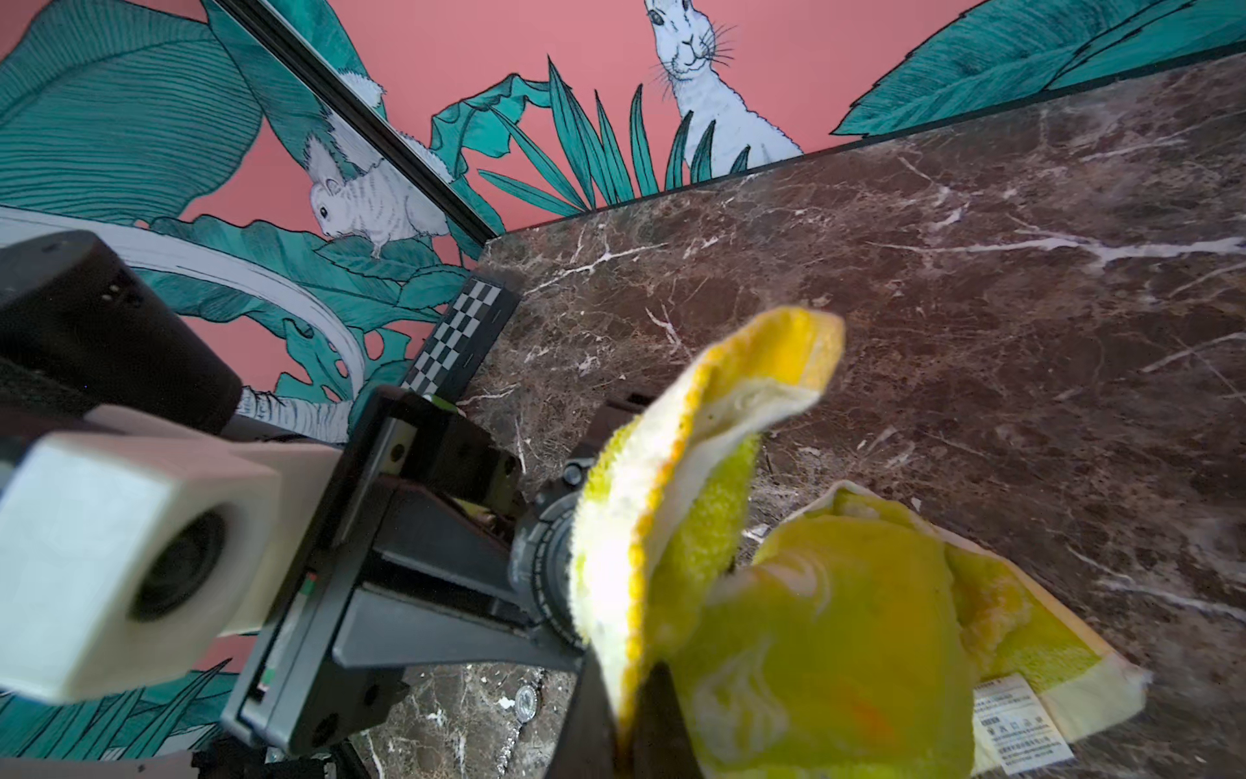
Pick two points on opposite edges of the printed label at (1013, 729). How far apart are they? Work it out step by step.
Real span ≈ 3.0 cm
Opposite edges: (991, 744), (1045, 709)
Span in the image = √((1045 - 991)² + (744 - 709)²) = 64 px
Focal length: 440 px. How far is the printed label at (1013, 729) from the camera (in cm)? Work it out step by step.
Distance = focal length · real span / span in the image = 440 · 3.0 / 64 = 20.6 cm
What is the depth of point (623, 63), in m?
0.489
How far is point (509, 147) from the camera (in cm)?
65.7
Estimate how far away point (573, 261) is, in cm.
64.1
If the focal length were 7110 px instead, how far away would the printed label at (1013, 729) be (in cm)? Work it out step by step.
Distance = focal length · real span / span in the image = 7110 · 3.0 / 64 = 333.3 cm
